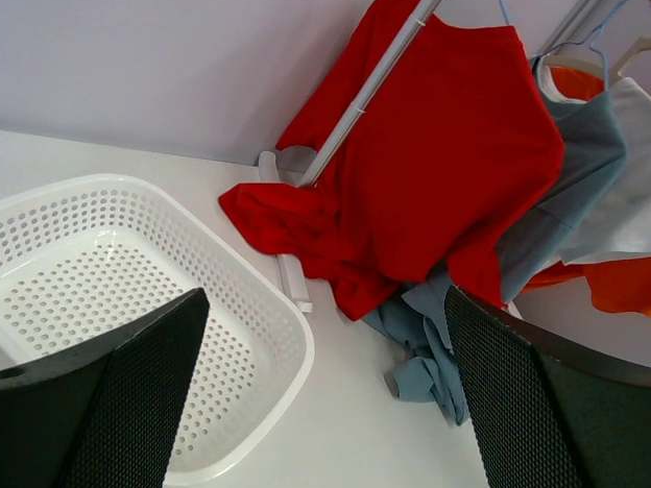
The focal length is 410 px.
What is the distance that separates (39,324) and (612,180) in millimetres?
615

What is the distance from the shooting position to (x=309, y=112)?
72.8 centimetres

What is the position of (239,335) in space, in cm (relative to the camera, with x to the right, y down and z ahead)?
(-11.1, 11.8, 52.5)

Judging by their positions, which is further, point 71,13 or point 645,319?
point 645,319

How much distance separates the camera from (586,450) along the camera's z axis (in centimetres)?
6.7

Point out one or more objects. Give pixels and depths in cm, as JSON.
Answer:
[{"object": "red shirt", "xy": [441, 170], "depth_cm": 50.8}]

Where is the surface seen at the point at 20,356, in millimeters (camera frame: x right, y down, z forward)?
(-279, 103, 371)

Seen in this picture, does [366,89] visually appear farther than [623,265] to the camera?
No

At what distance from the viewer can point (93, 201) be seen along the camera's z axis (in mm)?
503

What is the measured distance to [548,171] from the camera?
0.41 meters

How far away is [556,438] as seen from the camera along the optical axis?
0.08 meters

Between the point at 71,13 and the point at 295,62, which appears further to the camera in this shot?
the point at 295,62

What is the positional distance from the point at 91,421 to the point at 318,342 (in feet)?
1.69

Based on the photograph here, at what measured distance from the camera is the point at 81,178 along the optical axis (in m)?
0.48

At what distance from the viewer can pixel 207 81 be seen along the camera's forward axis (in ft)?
2.15

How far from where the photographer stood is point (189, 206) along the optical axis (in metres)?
0.65

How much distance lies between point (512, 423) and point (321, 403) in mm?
454

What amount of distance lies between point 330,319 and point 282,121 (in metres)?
0.38
